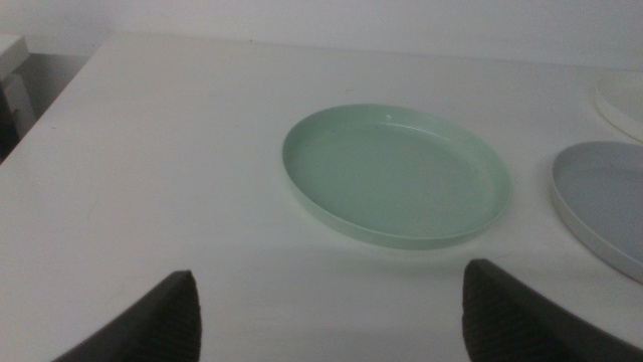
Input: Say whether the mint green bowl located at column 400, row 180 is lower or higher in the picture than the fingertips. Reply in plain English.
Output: The mint green bowl located at column 400, row 180 is higher in the picture.
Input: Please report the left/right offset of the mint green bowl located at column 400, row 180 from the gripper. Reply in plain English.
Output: Measured left/right from the fingertips, the mint green bowl sits 6.1 cm to the right.
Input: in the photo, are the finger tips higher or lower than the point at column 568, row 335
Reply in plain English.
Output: In the photo, the finger tips appear higher than the point at column 568, row 335.
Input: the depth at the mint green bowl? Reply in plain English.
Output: Measured from the camera, the mint green bowl is 37.5 cm away.
